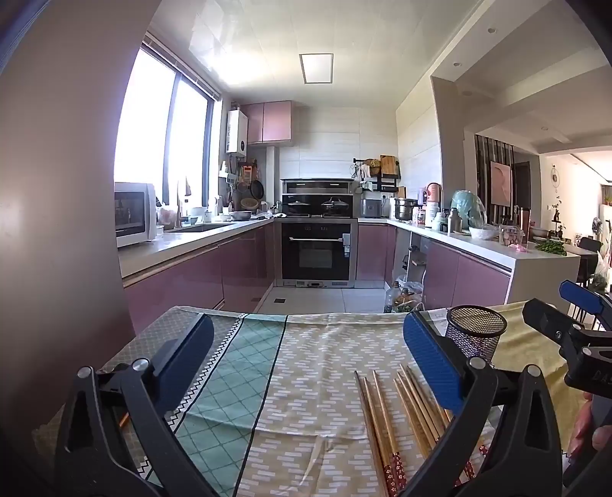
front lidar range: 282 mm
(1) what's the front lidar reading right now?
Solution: 282 mm
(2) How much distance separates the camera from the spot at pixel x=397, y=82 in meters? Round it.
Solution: I'd say 1.9 m.
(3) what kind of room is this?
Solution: a home kitchen
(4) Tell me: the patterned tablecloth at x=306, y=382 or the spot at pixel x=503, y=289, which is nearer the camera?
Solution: The patterned tablecloth at x=306, y=382 is closest.
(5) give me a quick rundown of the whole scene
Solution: A table with a patterned cloth sits in the foreground, with several chopsticks and a black mesh cup on it, and black gripper arms with blue pads reach in from the edges. Behind it is a U-shaped kitchen with purple cabinets, white counters, a built-in oven and a microwave by the window. Another room is visible on the right.
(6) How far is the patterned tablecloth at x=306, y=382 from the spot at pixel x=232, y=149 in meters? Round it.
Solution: Looks like 2.6 m.
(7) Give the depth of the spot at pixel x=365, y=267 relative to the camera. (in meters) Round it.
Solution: Looks like 2.6 m.
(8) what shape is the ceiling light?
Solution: It's a four-sided, roughly square panel.
